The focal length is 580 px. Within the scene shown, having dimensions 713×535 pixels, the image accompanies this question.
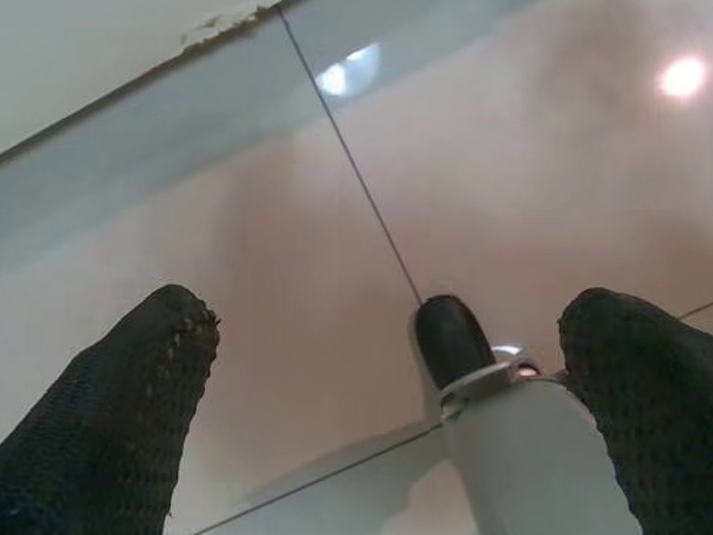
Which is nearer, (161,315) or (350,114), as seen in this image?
(161,315)

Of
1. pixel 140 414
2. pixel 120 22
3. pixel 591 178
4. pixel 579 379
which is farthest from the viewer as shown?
pixel 591 178

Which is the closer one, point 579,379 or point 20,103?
point 579,379

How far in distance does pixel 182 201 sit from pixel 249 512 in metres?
0.353

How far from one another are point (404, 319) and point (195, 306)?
0.536 metres

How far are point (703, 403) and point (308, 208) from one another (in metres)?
0.574

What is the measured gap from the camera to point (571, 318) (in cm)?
10.0

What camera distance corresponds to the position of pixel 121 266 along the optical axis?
63.9cm

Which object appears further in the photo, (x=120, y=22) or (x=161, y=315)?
(x=120, y=22)

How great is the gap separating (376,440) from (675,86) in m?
0.489

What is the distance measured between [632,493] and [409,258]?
542mm

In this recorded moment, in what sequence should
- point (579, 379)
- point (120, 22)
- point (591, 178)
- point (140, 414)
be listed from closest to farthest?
point (140, 414) < point (579, 379) < point (120, 22) < point (591, 178)

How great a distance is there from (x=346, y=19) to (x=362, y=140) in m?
0.134

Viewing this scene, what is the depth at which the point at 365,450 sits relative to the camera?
62.0cm

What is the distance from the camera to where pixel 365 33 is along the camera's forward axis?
2.065ft

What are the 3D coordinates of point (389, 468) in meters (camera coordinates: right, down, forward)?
(0.035, 0.217, 0.615)

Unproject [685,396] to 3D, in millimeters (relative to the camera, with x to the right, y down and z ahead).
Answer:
(41, 16, 72)

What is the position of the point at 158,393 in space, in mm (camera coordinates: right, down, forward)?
(-26, 17, 75)

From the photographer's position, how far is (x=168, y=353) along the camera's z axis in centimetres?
8.0

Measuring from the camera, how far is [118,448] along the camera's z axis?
6.6 cm

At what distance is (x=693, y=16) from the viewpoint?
0.609m

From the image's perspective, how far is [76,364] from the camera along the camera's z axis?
74 millimetres

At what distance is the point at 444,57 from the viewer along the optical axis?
0.626 m
